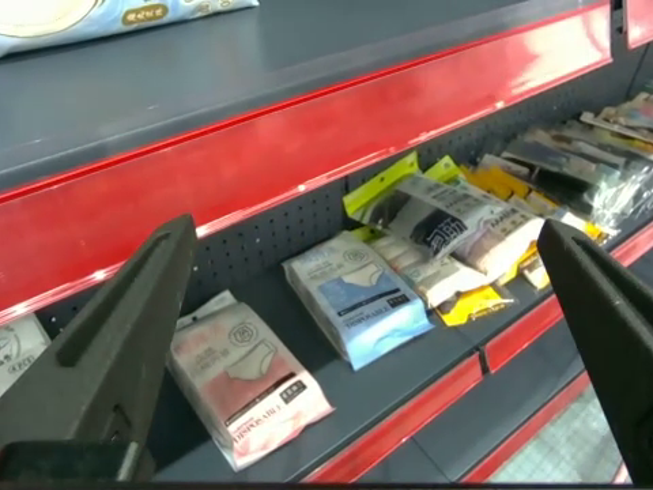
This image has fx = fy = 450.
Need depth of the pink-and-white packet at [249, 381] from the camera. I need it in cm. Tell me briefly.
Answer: Close to 50.2cm.
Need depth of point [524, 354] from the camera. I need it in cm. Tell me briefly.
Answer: Close to 96.1cm.
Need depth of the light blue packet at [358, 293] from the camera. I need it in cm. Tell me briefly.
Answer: Close to 57.7cm.
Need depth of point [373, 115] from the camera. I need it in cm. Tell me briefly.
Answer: Close to 21.3cm.
